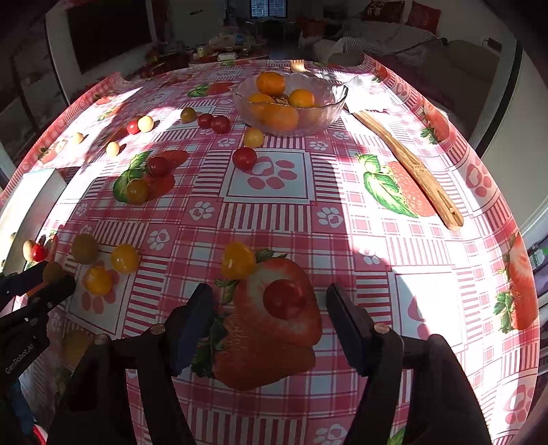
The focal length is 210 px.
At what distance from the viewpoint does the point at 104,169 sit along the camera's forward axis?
0.20 m

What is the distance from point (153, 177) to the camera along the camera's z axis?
0.18 m

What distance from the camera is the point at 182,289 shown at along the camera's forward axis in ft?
0.40

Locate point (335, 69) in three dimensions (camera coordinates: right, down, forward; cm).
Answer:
(17.1, -41.9, 39.5)

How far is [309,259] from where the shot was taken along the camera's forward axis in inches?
5.27

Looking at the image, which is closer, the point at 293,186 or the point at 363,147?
the point at 293,186

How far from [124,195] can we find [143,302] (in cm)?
11.3

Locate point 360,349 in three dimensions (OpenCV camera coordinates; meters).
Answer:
(0.035, 0.043, 0.065)

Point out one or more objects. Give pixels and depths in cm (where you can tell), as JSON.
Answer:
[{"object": "red cherry tomato", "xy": [284, 299], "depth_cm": 10.2}, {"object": "glass bowl", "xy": [328, 109]}, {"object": "yellow tomato", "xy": [238, 259], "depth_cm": 11.6}, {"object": "wooden spatula", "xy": [407, 164], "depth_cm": 17.8}]

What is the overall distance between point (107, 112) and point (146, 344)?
0.54 m

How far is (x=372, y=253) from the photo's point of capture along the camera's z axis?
0.14 meters

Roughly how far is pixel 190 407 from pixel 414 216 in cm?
21.7

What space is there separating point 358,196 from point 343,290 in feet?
0.30

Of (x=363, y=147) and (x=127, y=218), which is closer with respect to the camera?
(x=127, y=218)

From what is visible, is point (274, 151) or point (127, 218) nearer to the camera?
point (127, 218)

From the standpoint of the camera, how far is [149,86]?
1.261ft

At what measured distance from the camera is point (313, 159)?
187 millimetres

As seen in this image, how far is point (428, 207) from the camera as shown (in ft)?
0.52
